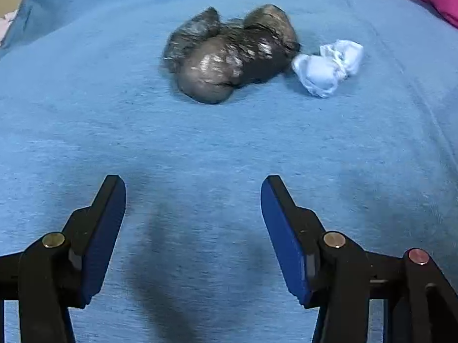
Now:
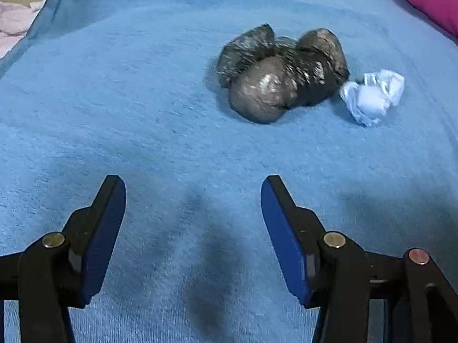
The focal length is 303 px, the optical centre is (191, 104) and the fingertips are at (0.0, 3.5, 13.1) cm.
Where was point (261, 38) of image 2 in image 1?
[207, 21]
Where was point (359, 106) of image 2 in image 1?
[309, 77]
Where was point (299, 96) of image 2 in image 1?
[245, 73]
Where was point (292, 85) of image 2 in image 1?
[235, 62]
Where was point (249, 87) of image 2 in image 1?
[190, 68]
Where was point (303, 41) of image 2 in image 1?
[248, 19]
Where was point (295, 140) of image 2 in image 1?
[244, 117]
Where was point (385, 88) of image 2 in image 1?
[339, 57]
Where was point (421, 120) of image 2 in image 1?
[383, 88]
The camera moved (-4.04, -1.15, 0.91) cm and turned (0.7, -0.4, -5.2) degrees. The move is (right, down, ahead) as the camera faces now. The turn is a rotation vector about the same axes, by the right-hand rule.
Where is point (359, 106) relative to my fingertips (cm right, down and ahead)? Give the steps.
Same point in image 1: (309, 77)
Lens distortion: too large to triangulate
Depth ≈ 22.3 cm
Right of the camera ≈ 13.9 cm
Down from the camera ≈ 0.1 cm
Offset = (right, down, depth) - fingertips = (13.9, 0.1, 22.3) - (0.0, 3.5, 13.1) = (13.9, -3.4, 9.2) cm
If I closed now, would that point be between the fingertips? no
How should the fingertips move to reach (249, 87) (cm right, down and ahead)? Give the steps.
Same point in image 1: (190, 68)
Lens distortion: small
Corrected for the turn = (190, 68) rotated by (-0.7, 0.4, 5.2) degrees = (195, 72)
Disparity in x = 195 - 249 = -54 px
Pixels from centre = 195 - 191 = 4 px
Depth = (focal length · move right - pixels from centre · move ahead) / disparity = (303 · (-4.04) - 4 · 0.91) / (-54) = (-1224.12 - 3.64) / (-54) = -1227.76 / (-54) = 22.7 cm
Right of the camera = (x - centre x) · depth / focal length = (249 - 191) · 22.7 / 303 = 4.3 cm
Down from the camera = (y - centre y) · depth / focal length = (87 - 104) · 22.7 / 303 = -1.3 cm
Offset = (right, down, depth) - fingertips = (4.3, -1.3, 22.7) - (0.0, 3.5, 13.1) = (4.3, -4.8, 9.6) cm
If I closed now, would that point be between the fingertips? no
